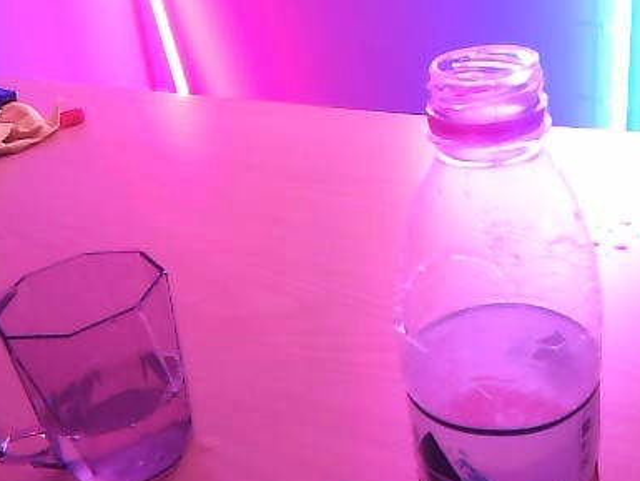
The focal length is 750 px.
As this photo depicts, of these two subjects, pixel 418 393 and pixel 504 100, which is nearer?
pixel 504 100

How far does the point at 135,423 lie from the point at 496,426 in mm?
227

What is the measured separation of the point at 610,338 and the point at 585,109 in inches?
61.78

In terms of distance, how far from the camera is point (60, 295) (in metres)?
0.409

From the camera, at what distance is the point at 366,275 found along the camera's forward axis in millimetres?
550

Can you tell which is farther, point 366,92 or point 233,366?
point 366,92

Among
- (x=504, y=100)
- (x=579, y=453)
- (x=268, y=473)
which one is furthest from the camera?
(x=268, y=473)

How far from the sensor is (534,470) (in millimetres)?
217

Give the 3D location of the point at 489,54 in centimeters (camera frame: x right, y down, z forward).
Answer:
(4.7, -5.2, 20.6)

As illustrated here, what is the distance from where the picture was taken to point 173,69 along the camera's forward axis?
8.599 ft

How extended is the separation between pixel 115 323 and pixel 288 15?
202.2cm

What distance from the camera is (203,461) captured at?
1.339ft

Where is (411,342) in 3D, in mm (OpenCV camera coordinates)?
(27, 30, 223)

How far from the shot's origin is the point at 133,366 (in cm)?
37.2

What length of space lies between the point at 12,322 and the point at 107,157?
0.509 meters

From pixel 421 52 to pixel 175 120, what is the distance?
1243 mm

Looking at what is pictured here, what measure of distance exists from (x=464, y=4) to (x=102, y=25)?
1157mm

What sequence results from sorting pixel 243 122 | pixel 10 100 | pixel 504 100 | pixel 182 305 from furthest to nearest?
pixel 10 100, pixel 243 122, pixel 182 305, pixel 504 100

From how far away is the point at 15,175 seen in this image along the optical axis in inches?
33.77

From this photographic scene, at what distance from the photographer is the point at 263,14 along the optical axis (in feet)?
7.558

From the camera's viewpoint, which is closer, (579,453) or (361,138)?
(579,453)

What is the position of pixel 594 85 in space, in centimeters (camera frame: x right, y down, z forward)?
(68.3, -38.7, 182.9)

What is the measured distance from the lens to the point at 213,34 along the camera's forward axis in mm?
2466
